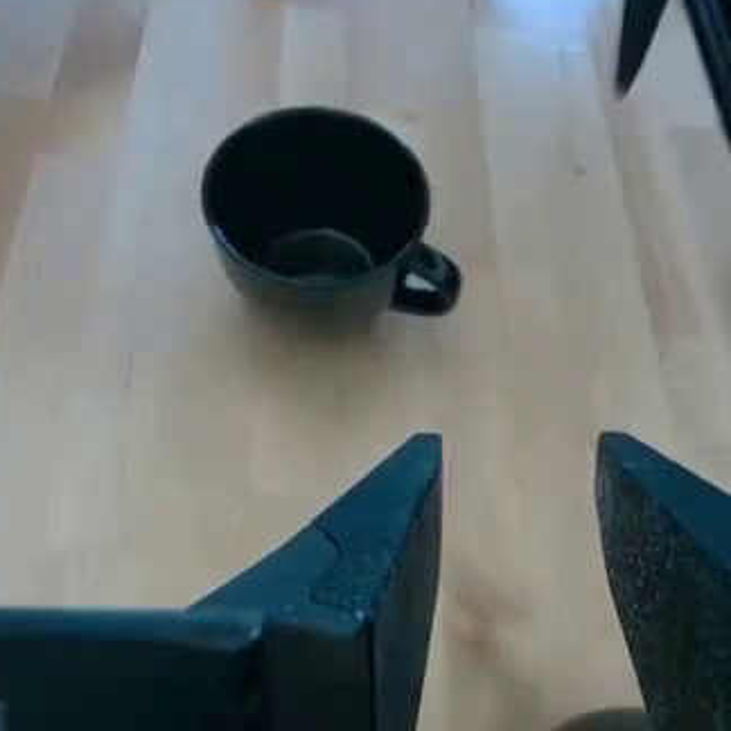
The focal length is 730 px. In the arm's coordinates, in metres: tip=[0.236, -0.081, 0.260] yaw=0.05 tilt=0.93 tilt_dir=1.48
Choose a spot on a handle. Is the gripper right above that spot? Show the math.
Handle: at (429, 267)
Going straight down, the gripper lands at: (366, 683)
Error right in the picture: about 0.015 m
Error up in the picture: about 0.187 m
Picture right, in the arm's axes = (cos(yaw), sin(yaw)) = (cos(0.05), sin(0.05)) = (0.999, 0.050)
Picture up, in the arm's axes = (-sin(yaw), cos(yaw)) = (-0.050, 0.999)
Move = error right * picture right + error up * picture up = 0.015 * (0.999, 0.050) + 0.187 * (-0.050, 0.999) = (0.006, 0.188) m
New position = tip + move = (0.236, -0.081) + (0.006, 0.188) = (0.242, 0.107) m
Distance to move = sqrt(0.006^2 + 0.188^2) = 0.188 m
Lined up (within 0.02 m)? 0.188 >= 0.02, so no
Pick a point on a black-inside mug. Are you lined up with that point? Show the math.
Black-inside mug: at (314, 181)
Going straight down, the gripper lands at: (366, 683)
Error right in the picture: about -0.049 m
Error up in the picture: about 0.249 m
Picture right, in the arm's axes = (cos(yaw), sin(yaw)) = (cos(0.05), sin(0.05)) = (0.999, 0.050)
Picture up, in the arm's axes = (-sin(yaw), cos(yaw)) = (-0.050, 0.999)
Move = error right * picture right + error up * picture up = -0.049 * (0.999, 0.050) + 0.249 * (-0.050, 0.999) = (-0.061, 0.246) m
New position = tip + move = (0.236, -0.081) + (-0.061, 0.246) = (0.175, 0.165) m
Distance to move = sqrt((-0.061)^2 + 0.246^2) = 0.253 m
Lined up (within 0.02 m)? 0.253 >= 0.02, so no
